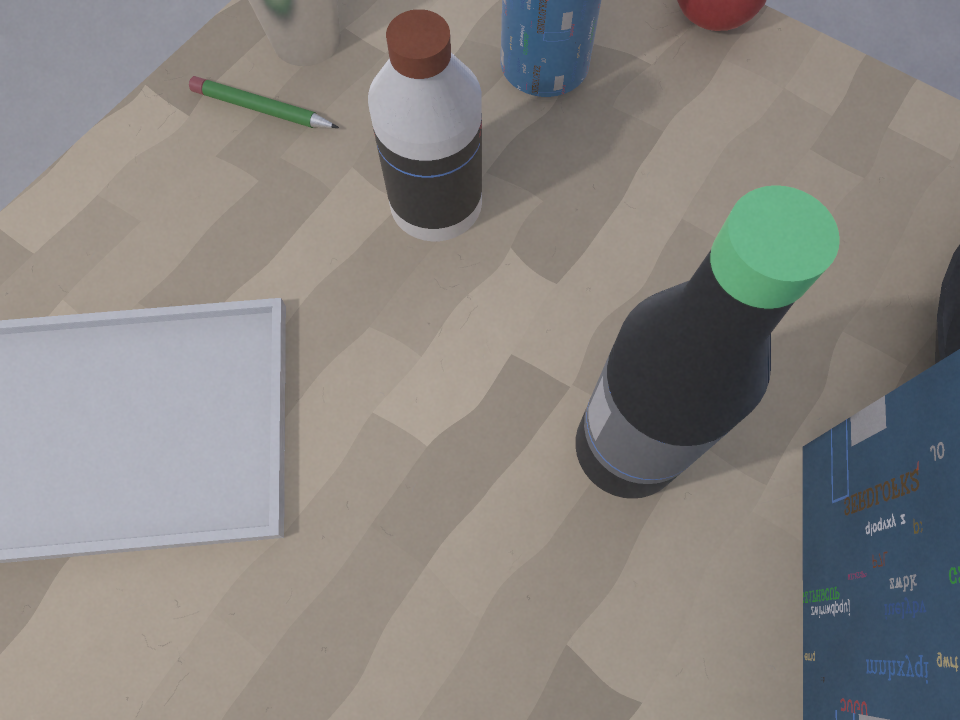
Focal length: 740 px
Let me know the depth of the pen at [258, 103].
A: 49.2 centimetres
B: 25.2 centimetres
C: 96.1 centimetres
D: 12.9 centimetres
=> A
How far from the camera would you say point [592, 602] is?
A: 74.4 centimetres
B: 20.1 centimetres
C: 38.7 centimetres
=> C
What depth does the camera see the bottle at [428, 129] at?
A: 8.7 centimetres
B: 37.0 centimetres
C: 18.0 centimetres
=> B
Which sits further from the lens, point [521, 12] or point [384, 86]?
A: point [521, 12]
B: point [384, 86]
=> A
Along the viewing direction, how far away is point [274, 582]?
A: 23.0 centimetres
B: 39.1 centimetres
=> B
